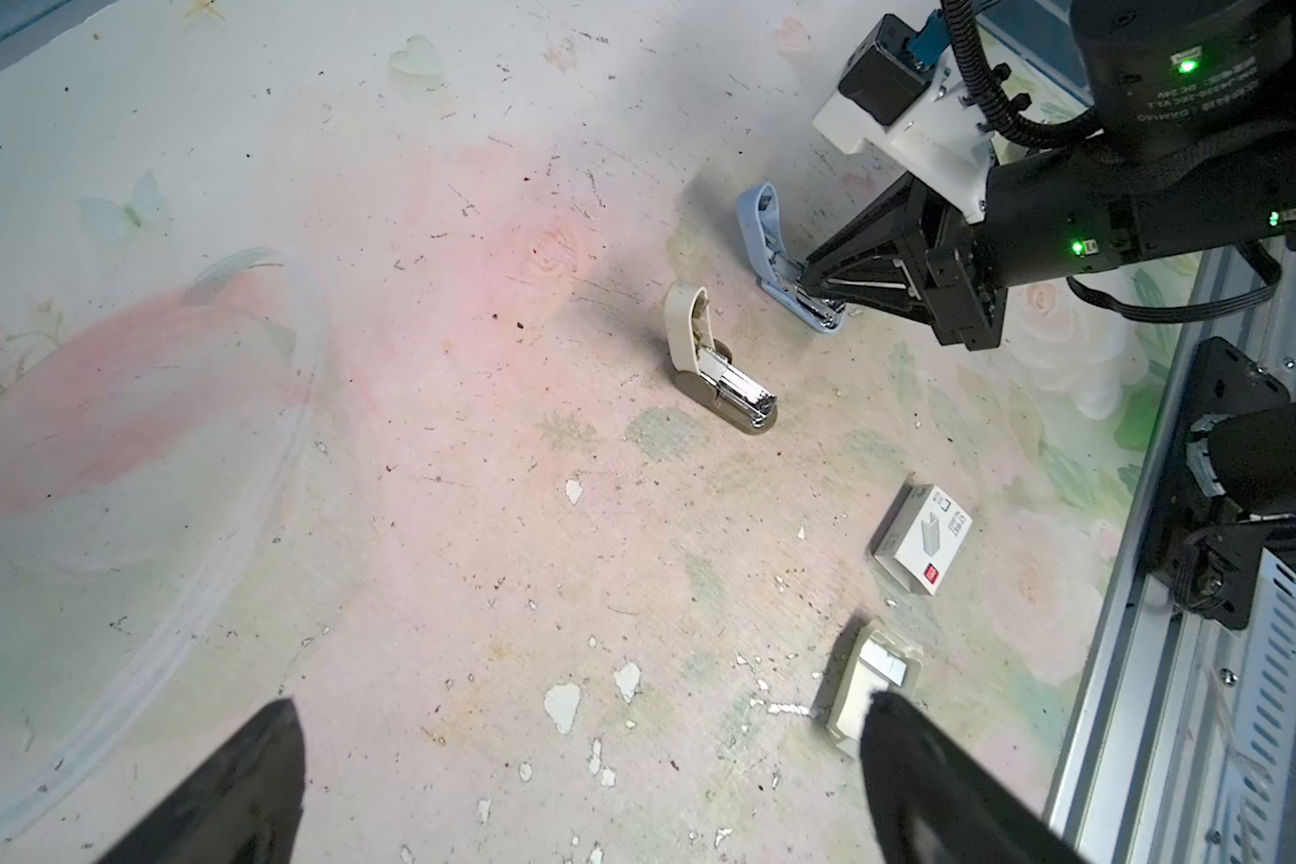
Measured end to end, the white box located at (925, 536) is approximately 5.8 centimetres.
